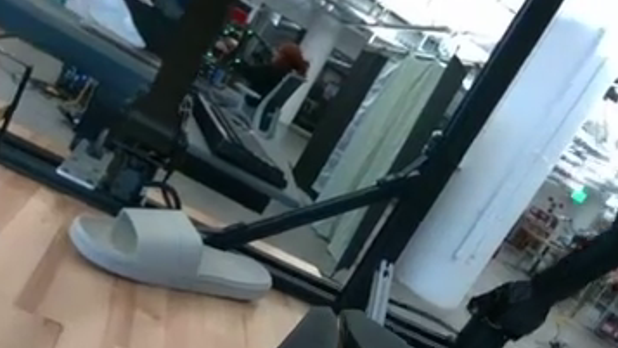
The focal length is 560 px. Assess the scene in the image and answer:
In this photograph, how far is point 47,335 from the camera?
0.423 meters

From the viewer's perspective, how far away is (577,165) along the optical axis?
453.4 cm

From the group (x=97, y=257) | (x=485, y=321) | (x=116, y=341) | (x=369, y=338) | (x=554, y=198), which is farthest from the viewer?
(x=554, y=198)

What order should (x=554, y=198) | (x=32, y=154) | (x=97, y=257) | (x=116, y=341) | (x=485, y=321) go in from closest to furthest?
(x=116, y=341), (x=97, y=257), (x=32, y=154), (x=485, y=321), (x=554, y=198)

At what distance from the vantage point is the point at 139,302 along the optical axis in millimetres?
545

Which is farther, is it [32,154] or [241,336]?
[32,154]

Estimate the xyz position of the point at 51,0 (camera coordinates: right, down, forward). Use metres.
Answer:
(-0.495, -0.330, 1.090)

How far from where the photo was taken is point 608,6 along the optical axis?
3.778 metres

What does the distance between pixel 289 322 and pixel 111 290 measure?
0.241m

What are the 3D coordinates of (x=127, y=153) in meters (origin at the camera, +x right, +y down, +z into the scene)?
(-0.236, -0.026, 0.725)

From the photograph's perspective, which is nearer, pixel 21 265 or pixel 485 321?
pixel 21 265

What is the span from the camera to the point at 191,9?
0.606 m

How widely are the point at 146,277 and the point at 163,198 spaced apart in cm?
21.0

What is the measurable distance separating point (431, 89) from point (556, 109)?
95.3 centimetres

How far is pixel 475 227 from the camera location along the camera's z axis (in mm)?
3850

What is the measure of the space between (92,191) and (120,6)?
25.64 inches

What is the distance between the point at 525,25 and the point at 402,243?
323mm

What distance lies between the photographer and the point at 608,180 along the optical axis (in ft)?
14.626

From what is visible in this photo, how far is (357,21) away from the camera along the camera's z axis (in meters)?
4.674

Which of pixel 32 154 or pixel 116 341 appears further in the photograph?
pixel 32 154

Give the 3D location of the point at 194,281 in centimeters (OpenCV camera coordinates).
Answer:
(-12.9, 12.1, 62.0)

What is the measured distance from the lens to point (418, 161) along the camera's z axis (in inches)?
31.49

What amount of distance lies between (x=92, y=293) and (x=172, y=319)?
8.2 centimetres
